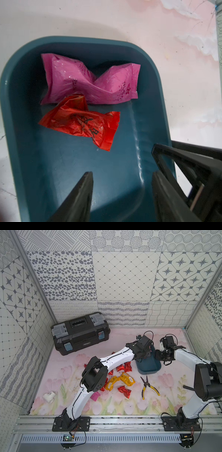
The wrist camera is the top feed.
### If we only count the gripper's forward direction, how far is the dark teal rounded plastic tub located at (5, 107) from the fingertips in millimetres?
23 mm

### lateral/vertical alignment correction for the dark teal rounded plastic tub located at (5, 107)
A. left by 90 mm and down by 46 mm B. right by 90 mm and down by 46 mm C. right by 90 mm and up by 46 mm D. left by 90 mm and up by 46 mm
D

